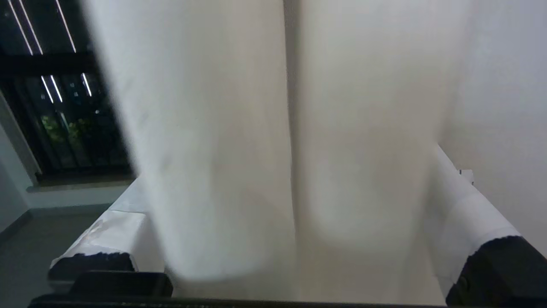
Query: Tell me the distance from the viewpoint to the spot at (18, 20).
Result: about 1.69 meters
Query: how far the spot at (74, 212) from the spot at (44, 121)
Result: about 0.72 meters
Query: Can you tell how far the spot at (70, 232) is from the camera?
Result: about 1.96 meters
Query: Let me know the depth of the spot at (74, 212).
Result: about 2.14 meters
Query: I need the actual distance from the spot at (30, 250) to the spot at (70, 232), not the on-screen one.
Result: about 0.23 meters
